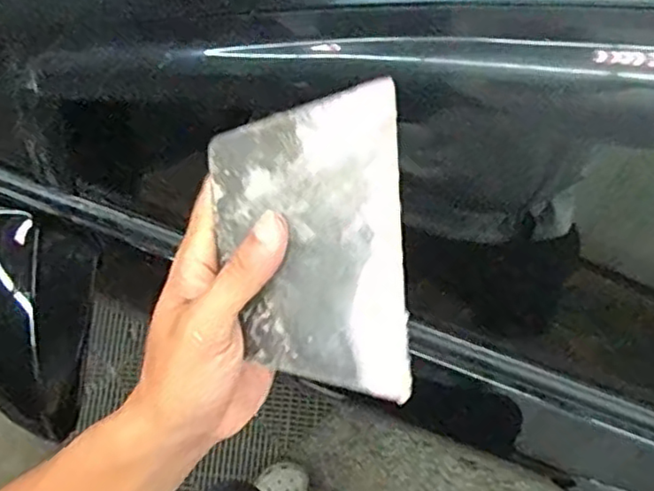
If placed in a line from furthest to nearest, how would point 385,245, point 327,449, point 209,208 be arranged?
point 327,449 > point 209,208 > point 385,245

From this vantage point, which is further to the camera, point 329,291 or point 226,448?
point 226,448

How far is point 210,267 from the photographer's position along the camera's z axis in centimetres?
33.5

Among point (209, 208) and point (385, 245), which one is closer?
point (385, 245)

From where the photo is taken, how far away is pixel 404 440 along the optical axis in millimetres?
1447

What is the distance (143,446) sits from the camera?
0.335 meters

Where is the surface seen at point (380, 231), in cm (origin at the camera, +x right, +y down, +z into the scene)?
(2.5, -0.6, 30.8)

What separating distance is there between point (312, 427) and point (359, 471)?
0.139 metres

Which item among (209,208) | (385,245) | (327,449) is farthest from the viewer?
(327,449)

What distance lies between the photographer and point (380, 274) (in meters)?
0.311

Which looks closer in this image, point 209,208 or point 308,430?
point 209,208

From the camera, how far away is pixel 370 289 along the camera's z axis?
314 millimetres

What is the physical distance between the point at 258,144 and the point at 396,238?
8.6 cm

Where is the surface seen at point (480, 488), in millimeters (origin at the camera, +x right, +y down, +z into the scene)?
(347, 552, 1485)

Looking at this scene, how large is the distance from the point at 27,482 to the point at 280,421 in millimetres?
1124

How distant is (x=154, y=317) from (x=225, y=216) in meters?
0.064

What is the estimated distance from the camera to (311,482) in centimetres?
144.5

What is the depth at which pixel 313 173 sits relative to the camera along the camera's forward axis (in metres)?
0.319

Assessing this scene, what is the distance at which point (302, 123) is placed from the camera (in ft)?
1.044

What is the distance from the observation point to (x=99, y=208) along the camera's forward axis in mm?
665

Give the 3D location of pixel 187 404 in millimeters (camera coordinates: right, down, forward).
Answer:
(-69, 78, 318)

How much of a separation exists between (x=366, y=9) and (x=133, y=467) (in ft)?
0.873

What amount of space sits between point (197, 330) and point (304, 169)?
0.093m
